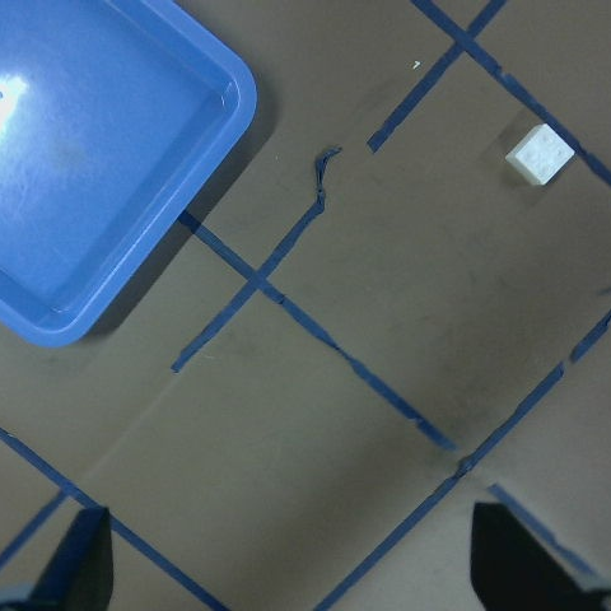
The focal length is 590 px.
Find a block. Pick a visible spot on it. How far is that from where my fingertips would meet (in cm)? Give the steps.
Where the fingertips would meet: at (288, 518), depth ~ 16.0 cm
Block: at (542, 153), depth ~ 43.6 cm
Ahead = object depth - fingertip depth = 43.6 - 16.0 = 27.6 cm
Right of the fingertips ~ 20.8 cm
Down from the fingertips ~ -17.0 cm
Total distance = sqrt(ahead**2 + right**2 + down**2) = sqrt(27.6**2 + 20.8**2 + (-17.0)**2) = 38.5 cm
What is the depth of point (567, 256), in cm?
46.9
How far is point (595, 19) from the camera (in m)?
0.440
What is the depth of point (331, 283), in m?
0.476
